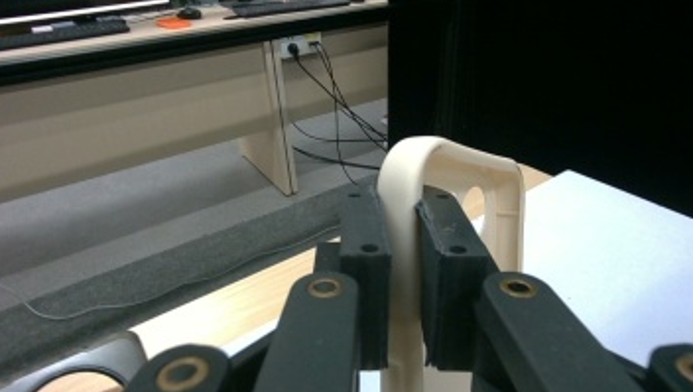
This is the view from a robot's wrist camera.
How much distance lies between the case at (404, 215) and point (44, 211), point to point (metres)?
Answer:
Roughly 2.27m.
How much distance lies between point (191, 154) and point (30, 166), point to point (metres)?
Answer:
Roughly 1.01m.
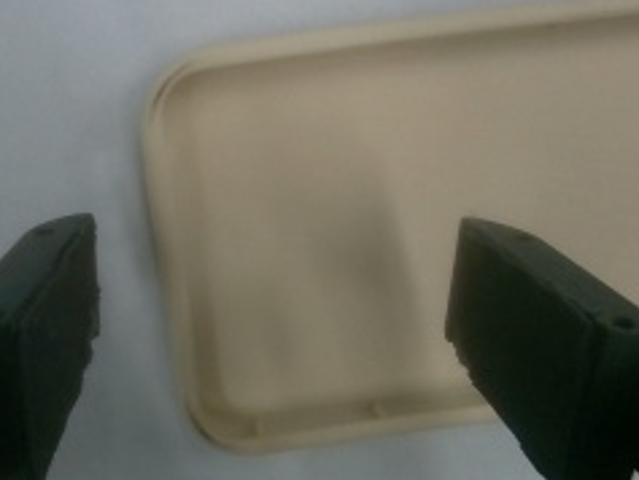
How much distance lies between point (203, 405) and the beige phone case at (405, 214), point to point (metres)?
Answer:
Roughly 0.06m.
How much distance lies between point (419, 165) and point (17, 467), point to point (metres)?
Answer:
Roughly 0.10m.
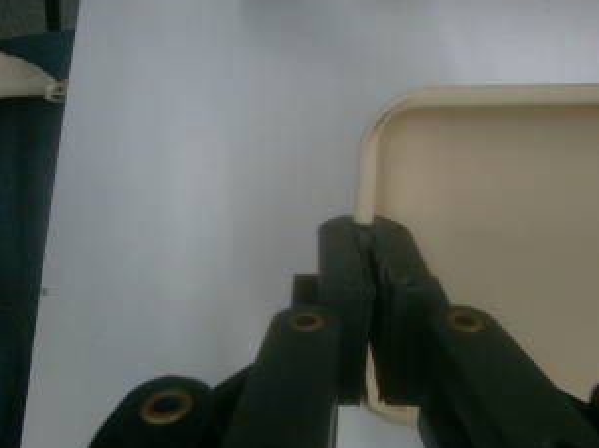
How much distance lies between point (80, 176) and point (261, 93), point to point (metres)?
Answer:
Roughly 0.09m.
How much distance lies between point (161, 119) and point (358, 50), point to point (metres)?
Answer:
Roughly 0.11m.
